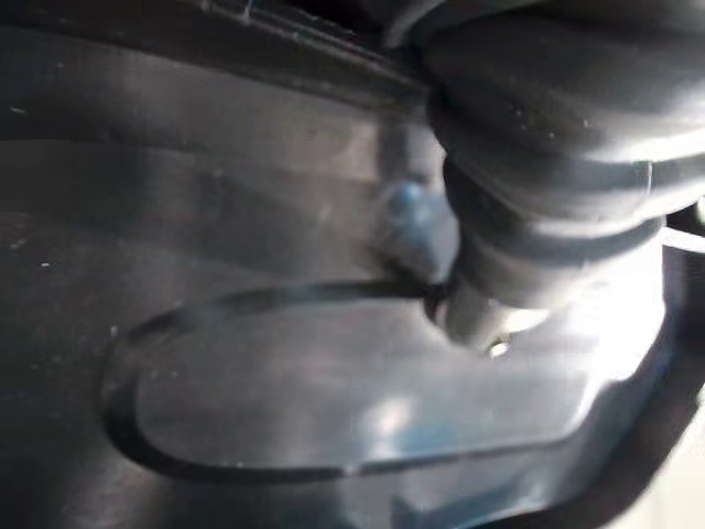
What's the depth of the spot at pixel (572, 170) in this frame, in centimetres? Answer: 6.2 cm.
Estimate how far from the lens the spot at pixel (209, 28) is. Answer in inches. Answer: 2.8 in.
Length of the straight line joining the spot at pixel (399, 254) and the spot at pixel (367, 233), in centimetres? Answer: 1.2 cm.
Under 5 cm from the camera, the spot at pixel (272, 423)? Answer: Nope.
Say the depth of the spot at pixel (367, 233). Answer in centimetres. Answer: 9.9 cm.
